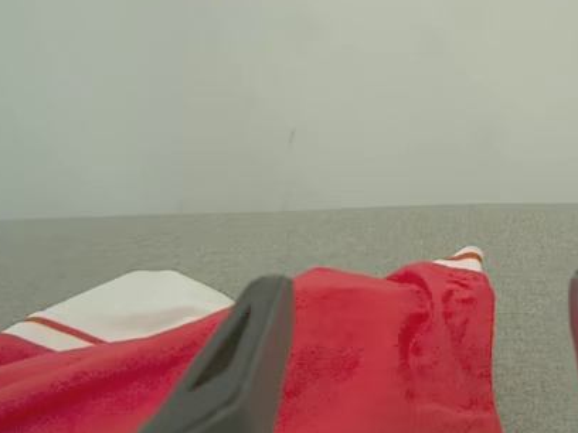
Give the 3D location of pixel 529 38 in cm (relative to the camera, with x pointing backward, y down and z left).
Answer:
(-58.9, -15.6, -20.6)

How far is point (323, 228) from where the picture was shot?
0.461 metres

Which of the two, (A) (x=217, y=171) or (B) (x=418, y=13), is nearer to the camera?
(B) (x=418, y=13)

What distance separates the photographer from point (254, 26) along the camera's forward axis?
64.7 cm

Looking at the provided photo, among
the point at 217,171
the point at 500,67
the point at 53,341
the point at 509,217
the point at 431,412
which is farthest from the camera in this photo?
the point at 217,171

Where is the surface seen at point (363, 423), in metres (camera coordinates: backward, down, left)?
(-0.228, 0.069, -0.024)

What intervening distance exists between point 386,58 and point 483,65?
8.7 cm

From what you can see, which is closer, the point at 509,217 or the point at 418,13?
the point at 509,217

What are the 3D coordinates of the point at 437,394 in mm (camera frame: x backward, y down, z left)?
(-237, 62, -51)

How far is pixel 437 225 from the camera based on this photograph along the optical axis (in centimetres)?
44.2

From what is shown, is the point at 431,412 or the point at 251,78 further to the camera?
the point at 251,78

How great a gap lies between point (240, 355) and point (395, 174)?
58.4 centimetres

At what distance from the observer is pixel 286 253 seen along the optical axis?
0.429 metres

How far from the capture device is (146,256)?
1.484 ft

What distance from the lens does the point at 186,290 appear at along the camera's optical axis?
1.115 feet

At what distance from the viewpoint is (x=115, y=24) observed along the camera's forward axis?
677 mm

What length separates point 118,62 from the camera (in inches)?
27.19

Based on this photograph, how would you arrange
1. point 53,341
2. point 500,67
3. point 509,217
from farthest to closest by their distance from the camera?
point 500,67 > point 509,217 > point 53,341

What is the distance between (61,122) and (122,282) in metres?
0.415

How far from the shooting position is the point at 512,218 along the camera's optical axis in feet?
1.447

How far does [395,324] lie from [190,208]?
1.666 feet

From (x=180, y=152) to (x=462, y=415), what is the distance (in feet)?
1.706

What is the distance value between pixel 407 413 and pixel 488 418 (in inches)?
1.27
